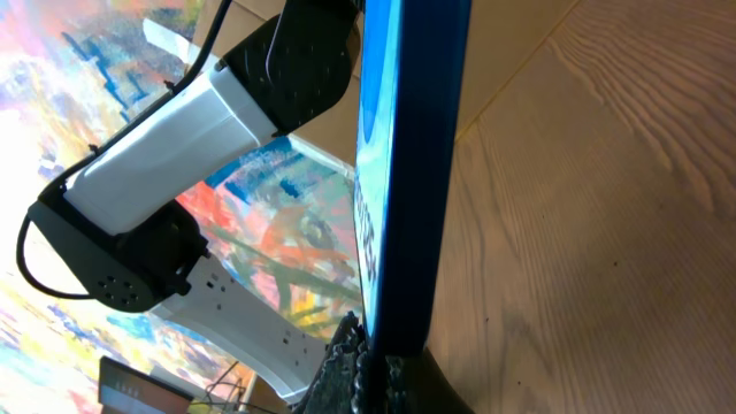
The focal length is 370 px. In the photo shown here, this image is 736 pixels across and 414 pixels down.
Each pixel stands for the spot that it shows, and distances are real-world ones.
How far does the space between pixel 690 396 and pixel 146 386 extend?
170.8cm

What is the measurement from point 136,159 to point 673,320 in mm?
412

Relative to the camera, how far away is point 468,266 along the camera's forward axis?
561 millimetres

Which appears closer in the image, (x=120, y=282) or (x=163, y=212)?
(x=120, y=282)

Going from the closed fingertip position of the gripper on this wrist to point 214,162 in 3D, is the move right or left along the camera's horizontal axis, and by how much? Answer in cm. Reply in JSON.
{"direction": "left", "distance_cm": 10.4}

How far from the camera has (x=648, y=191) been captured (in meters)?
0.350

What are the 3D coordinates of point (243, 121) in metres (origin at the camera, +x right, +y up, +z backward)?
(-0.076, 0.053, -0.233)

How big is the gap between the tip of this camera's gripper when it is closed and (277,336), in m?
0.359

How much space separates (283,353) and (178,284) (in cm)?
14.6

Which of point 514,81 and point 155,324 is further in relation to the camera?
point 155,324

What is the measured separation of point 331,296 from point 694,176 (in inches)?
41.93

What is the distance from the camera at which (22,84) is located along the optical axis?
0.893 m

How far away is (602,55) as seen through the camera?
1.690 feet

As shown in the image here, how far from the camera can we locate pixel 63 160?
3.334 ft

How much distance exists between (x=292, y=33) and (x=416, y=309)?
18.1 centimetres

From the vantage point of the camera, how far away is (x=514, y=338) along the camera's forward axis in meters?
0.411

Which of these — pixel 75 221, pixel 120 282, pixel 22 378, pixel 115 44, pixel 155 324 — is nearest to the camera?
pixel 75 221

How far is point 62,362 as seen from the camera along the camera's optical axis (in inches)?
62.83

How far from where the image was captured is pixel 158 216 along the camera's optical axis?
1.098 feet

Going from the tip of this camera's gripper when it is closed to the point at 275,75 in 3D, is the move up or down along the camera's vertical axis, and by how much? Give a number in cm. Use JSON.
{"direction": "up", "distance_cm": 10.8}

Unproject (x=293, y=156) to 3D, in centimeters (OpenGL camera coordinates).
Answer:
(-18.1, 12.4, -95.6)

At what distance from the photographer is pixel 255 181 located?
39.96 inches

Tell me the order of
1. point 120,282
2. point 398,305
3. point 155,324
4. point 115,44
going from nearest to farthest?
point 398,305, point 120,282, point 115,44, point 155,324

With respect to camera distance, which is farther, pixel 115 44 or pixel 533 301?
pixel 115 44

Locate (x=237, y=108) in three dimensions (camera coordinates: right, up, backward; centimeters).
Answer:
(-7.8, 5.9, -22.8)

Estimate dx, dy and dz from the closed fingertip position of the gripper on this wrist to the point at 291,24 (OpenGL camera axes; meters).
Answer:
(-0.039, 0.131, -0.102)

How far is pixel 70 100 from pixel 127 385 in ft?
3.720
